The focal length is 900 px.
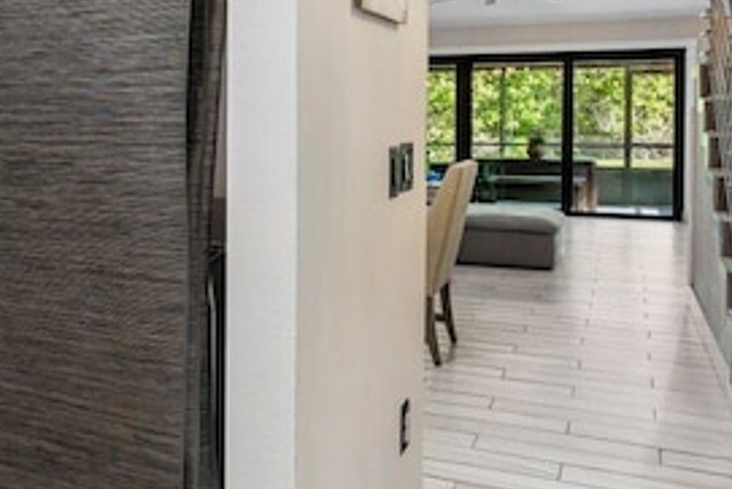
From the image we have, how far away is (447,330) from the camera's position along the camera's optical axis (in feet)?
16.7

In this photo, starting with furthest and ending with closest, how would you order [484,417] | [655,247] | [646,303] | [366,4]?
[655,247] → [646,303] → [484,417] → [366,4]

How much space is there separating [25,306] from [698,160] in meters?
5.58

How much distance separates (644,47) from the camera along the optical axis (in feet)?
37.3

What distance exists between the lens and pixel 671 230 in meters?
10.7

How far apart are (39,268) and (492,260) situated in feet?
20.0

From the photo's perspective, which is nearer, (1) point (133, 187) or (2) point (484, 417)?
(1) point (133, 187)

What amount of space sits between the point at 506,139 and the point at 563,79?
1.00 meters

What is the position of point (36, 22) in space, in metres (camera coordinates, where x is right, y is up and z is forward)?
(-0.61, 0.41, 1.57)

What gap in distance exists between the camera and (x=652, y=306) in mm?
6278

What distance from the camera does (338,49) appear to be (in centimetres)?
171

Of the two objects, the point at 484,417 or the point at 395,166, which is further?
the point at 484,417

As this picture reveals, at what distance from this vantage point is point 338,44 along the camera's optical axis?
1711mm

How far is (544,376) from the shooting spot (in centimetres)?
450

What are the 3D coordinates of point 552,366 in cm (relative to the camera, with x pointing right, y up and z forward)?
(86, -57, 470)

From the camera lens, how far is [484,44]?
38.2 ft

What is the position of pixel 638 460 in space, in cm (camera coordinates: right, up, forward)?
(92, -74, 351)

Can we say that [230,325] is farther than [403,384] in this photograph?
No

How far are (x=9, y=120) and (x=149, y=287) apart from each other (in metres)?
0.43

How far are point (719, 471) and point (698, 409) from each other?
703 mm

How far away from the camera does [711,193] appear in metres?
5.36

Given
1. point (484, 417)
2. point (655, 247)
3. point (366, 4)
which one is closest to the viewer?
point (366, 4)

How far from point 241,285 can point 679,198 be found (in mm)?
10843
